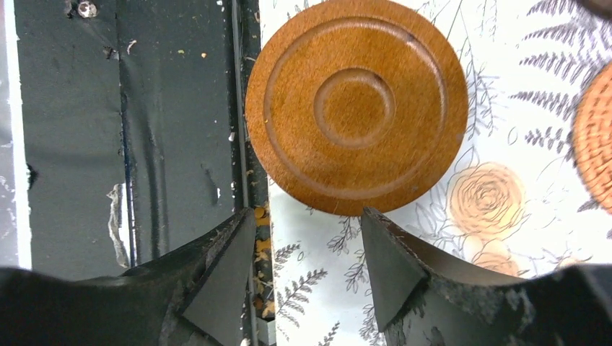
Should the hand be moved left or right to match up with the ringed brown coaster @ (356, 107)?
Right
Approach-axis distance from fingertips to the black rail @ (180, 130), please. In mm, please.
47 mm
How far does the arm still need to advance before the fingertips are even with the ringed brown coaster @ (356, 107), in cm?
5.0 cm
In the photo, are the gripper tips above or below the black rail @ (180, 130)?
Below
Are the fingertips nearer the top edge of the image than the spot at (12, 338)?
Yes
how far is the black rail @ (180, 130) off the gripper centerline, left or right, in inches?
2.7 in to the left
